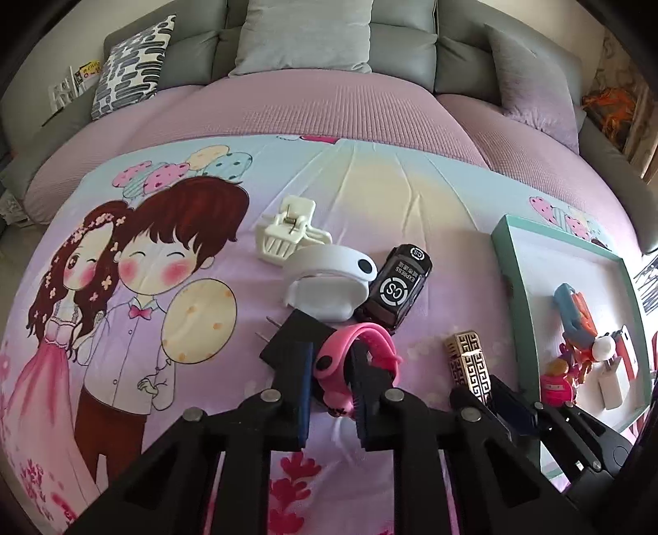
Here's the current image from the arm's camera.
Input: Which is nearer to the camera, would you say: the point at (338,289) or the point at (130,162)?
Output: The point at (338,289).
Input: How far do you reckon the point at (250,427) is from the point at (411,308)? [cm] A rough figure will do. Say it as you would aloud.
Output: Fourteen centimetres.
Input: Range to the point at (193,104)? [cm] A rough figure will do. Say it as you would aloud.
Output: Forty-one centimetres.
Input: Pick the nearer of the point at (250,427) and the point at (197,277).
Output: The point at (250,427).
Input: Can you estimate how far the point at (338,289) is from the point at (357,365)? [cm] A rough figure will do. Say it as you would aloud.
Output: Seven centimetres.
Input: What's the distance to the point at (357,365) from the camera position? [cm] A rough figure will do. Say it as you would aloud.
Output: Ten centimetres.
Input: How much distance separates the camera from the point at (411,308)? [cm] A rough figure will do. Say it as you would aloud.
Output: Seventeen centimetres.
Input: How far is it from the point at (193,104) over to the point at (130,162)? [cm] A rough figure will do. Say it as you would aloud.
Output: Twenty-six centimetres.
